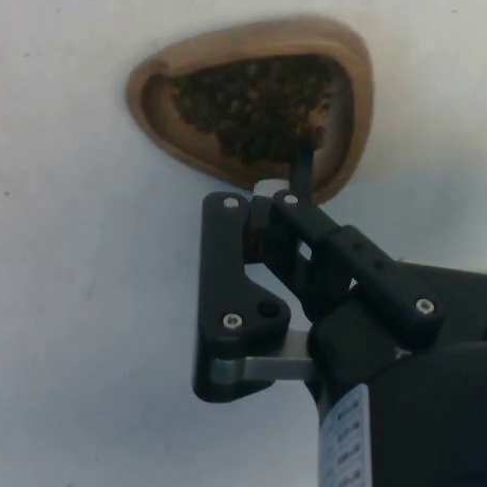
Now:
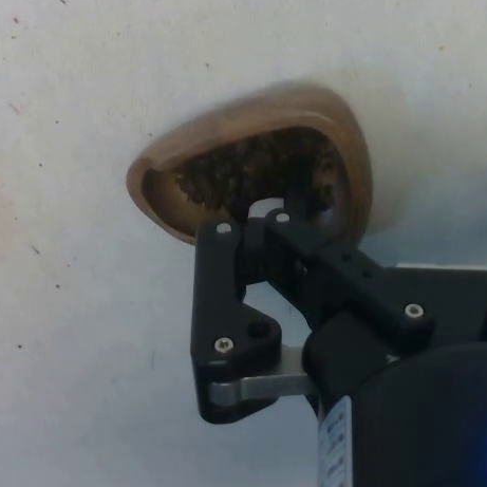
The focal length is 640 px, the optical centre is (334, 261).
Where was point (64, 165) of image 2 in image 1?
[54, 58]
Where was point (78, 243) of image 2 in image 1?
[46, 148]
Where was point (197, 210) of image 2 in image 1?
[186, 130]
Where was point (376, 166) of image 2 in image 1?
[376, 112]
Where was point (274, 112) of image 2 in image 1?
[298, 37]
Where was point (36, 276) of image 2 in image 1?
out of view
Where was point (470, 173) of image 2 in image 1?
[460, 133]
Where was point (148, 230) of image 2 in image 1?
[128, 145]
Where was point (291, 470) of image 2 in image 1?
[216, 421]
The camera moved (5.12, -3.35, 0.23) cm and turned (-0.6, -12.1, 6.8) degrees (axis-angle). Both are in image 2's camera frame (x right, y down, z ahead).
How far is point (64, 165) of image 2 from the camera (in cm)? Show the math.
Match in image 1: (54, 58)
Lens distortion: small
With the camera's turn undone = (54, 58) rotated by (0.6, 12.1, -6.8) degrees = (182, 89)
Shift in x = 182 - 64 = 118 px
Pixels from centre = 182 - 334 = -152 px
Depth = (focal length * move right - pixels from centre * move ahead) / shift = (640 * 5.12 - (-152) * 0.23) / 118 = (3276.8 - (-34.96)) / 118 = 3311.76 / 118 = 28.1 cm
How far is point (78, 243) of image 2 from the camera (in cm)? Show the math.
Match in image 1: (46, 148)
Lens distortion: small
With the camera's turn undone = (46, 148) rotated by (0.6, 12.1, -6.8) degrees = (185, 174)
Shift in x = 185 - 78 = 107 px
Pixels from centre = 185 - 334 = -149 px
Depth = (focal length * move right - pixels from centre * move ahead) / shift = (640 * 5.12 - (-149) * 0.23) / 107 = (3276.8 - (-34.27)) / 107 = 3311.07 / 107 = 30.9 cm
